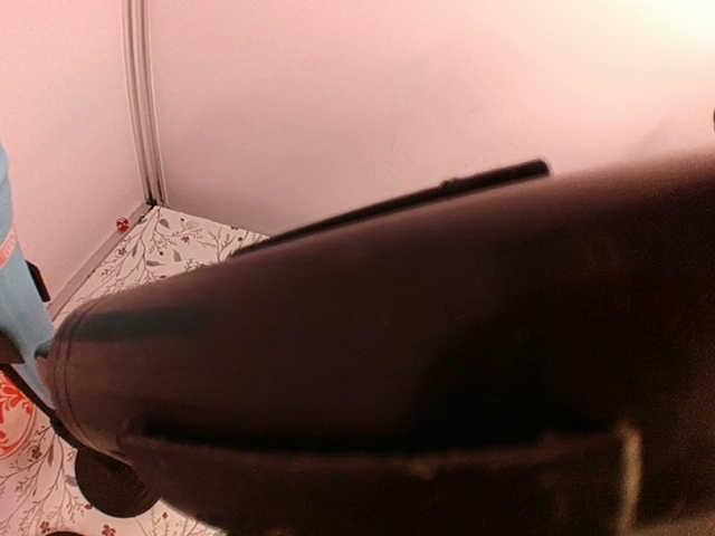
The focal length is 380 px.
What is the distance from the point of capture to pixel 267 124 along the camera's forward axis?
539mm

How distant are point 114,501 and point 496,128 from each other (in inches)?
24.98

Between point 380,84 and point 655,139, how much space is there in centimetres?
39.9

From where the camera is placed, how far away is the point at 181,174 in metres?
0.640

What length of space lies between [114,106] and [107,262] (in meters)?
0.252

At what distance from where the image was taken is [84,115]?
43.3cm

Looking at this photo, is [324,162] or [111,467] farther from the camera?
[324,162]

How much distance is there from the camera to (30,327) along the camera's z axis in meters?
0.128

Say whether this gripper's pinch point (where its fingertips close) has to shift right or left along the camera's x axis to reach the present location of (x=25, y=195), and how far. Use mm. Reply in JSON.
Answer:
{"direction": "left", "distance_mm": 433}

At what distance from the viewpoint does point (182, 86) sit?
20.58 inches

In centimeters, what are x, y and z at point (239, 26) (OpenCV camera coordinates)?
(-15.9, -33.0, 44.4)

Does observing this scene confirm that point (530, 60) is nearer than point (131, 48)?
Yes

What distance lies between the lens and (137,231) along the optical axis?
0.578 metres

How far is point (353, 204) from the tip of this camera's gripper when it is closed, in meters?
0.526

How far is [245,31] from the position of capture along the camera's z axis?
0.449 metres

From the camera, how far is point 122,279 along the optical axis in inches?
19.77

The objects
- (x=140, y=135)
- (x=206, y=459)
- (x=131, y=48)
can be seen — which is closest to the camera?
(x=206, y=459)

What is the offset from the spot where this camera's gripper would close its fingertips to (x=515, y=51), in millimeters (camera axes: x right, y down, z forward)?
(198, -312, 298)

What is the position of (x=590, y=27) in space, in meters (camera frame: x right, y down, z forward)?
(0.287, -0.287, 0.340)

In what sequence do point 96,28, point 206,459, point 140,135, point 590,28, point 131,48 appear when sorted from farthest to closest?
point 140,135, point 131,48, point 96,28, point 590,28, point 206,459

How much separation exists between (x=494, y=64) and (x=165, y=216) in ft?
1.881

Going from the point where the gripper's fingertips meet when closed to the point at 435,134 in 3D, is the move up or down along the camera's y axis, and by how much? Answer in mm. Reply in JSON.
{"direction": "up", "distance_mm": 228}

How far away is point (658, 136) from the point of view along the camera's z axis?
0.397 m

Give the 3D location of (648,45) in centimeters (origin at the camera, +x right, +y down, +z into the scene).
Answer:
(37.1, -27.5, 32.5)

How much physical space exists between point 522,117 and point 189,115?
507 millimetres

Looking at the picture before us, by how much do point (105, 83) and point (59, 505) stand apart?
57.0cm

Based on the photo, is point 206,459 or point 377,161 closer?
point 206,459
